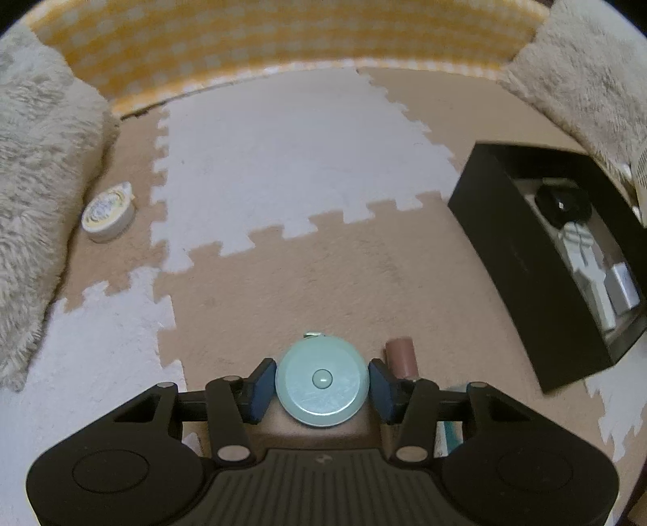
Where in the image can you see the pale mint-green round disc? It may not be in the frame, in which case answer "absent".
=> (322, 380)
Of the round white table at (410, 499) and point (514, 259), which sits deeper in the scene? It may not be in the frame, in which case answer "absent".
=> absent
